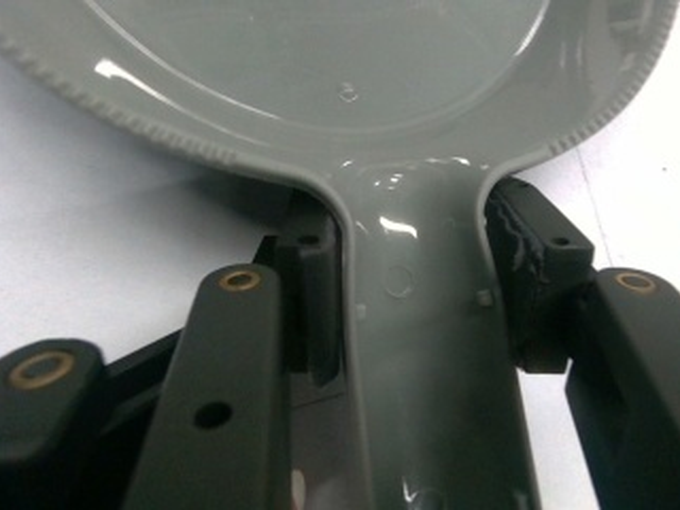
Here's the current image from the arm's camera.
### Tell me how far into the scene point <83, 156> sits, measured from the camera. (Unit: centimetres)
around 10.5 cm

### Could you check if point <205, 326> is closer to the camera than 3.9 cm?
no

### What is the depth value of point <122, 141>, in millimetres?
around 107 mm

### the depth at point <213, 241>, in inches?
around 4.2 in

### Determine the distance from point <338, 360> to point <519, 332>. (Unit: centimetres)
around 3.3 cm

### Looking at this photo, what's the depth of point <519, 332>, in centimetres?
around 8.1 cm

